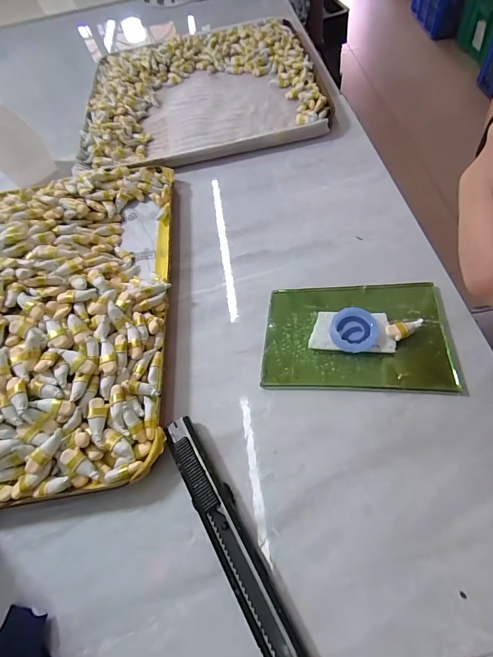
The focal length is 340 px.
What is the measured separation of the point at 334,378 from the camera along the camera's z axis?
7.22 inches

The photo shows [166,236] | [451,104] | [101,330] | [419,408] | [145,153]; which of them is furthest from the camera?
[451,104]

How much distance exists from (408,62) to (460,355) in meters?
1.907

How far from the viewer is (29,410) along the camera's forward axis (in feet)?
0.599

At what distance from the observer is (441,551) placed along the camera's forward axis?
147 millimetres

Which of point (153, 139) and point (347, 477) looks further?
point (153, 139)

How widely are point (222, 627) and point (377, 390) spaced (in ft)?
0.415

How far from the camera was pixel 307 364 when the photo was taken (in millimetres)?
190

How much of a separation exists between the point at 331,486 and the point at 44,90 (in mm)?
619

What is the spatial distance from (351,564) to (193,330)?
147 mm

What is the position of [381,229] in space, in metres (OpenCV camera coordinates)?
(0.098, -0.072, 0.232)

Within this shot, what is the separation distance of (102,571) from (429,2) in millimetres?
2532

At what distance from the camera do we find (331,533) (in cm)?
15.7

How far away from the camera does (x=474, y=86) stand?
1373mm

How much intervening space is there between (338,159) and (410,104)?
1.562 metres

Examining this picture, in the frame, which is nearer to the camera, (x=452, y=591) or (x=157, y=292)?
(x=452, y=591)

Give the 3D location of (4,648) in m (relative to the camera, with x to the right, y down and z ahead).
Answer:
(-0.101, 0.134, 0.157)

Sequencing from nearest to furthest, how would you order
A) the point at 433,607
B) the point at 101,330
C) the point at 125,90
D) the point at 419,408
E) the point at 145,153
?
1. the point at 433,607
2. the point at 419,408
3. the point at 101,330
4. the point at 145,153
5. the point at 125,90

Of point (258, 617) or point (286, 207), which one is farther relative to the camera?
point (286, 207)

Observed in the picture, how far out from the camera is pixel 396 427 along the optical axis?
172mm

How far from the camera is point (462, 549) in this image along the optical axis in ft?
0.478

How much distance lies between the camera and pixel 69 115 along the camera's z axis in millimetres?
502

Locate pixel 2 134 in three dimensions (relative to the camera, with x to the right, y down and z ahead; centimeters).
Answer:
(-20.4, -16.5, 28.8)
